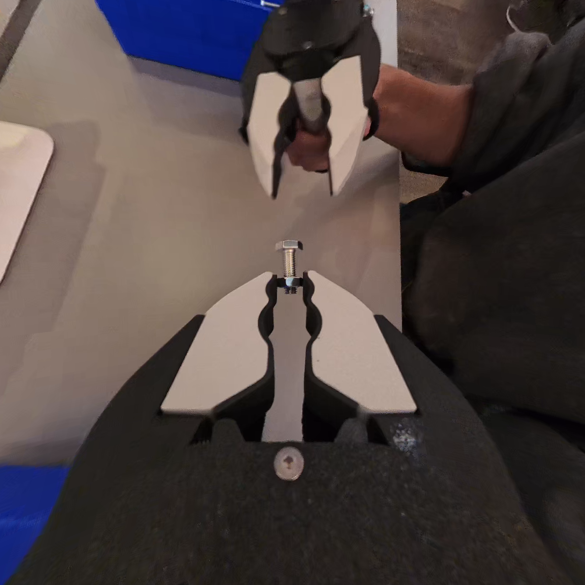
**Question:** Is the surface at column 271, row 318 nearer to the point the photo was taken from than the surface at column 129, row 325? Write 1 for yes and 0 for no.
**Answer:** 1

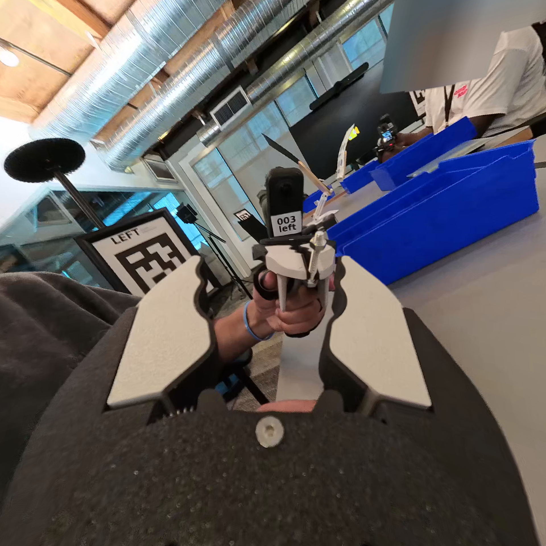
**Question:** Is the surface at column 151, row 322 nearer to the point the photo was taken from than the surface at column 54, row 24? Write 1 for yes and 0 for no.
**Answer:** 1

